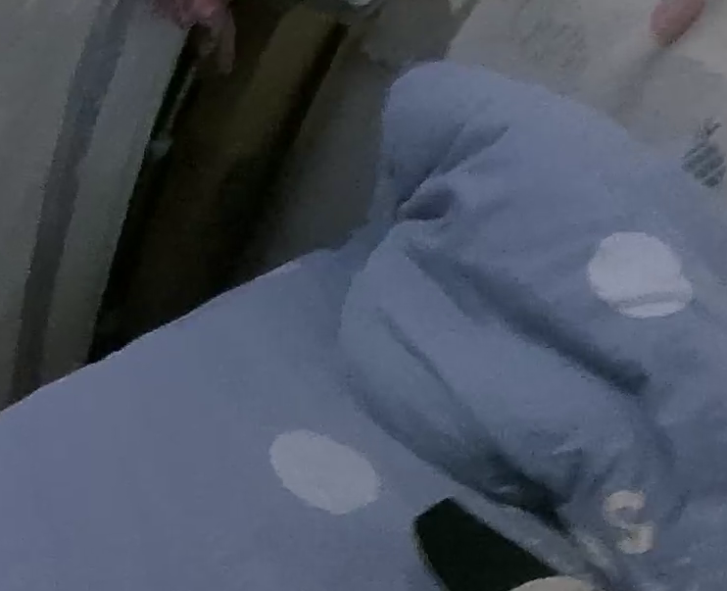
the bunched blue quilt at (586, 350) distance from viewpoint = 585 millimetres
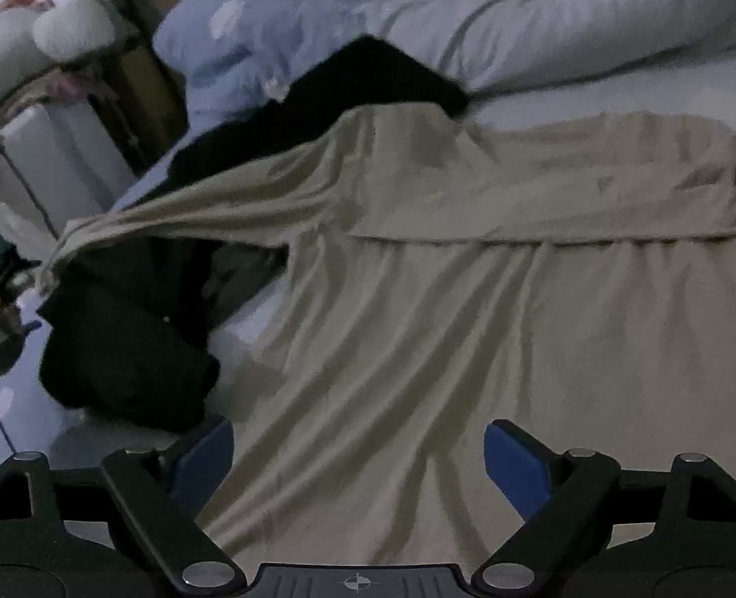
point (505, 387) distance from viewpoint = 348 millimetres
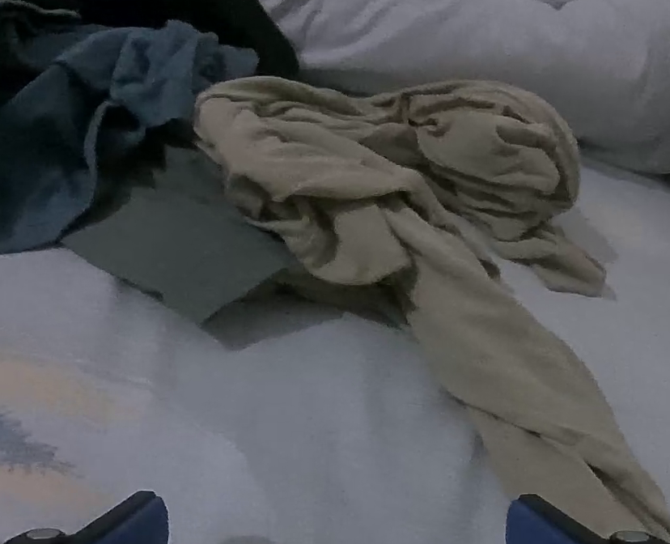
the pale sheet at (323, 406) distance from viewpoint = 221 millimetres
